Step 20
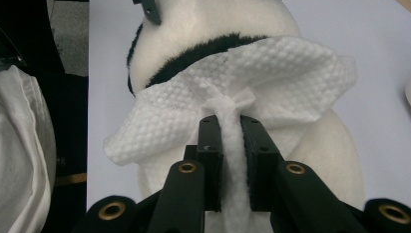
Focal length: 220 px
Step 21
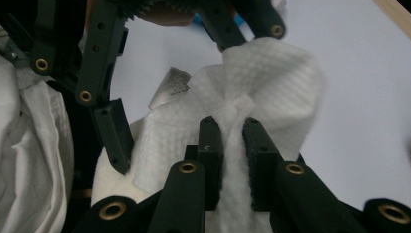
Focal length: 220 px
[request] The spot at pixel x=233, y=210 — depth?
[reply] 7 cm from the camera.
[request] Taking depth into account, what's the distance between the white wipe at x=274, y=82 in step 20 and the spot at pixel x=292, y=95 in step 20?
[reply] approx 1 cm
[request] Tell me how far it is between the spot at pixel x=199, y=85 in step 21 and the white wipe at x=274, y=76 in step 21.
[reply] That's roughly 3 cm.
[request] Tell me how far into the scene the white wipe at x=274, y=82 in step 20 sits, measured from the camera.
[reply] About 11 cm from the camera.
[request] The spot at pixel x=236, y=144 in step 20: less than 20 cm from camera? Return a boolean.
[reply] true
